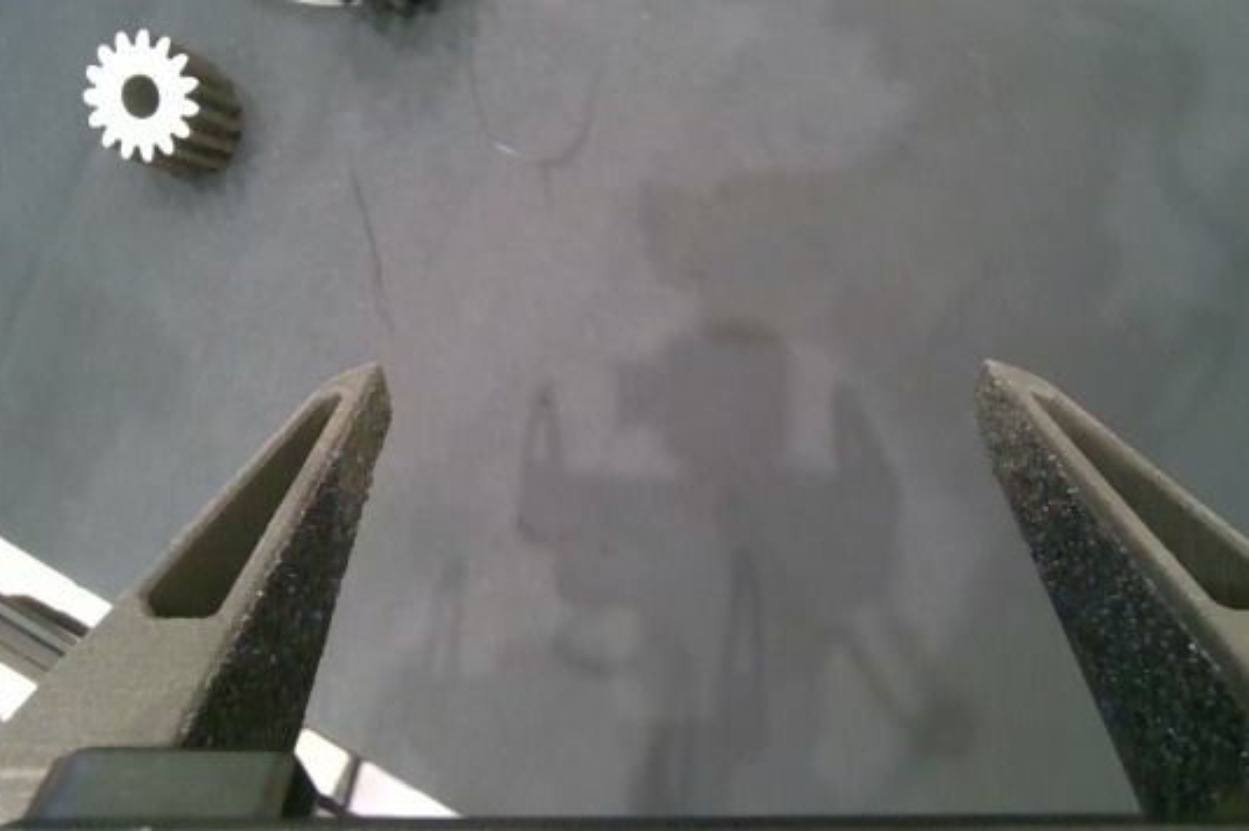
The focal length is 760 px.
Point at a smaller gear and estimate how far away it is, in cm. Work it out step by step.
Position in the image: (166, 113)
Endpoints: (145, 162), (179, 48)
Size in pixels = √((179 - 145)² + (162 - 48)²) = 119 px
True size ≈ 4.0 cm
Depth = focal length · true size / size in pixels = 760 · 4.0 / 119 = 25.5 cm
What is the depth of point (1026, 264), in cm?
24.6
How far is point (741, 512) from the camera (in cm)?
26.7
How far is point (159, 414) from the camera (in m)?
0.29
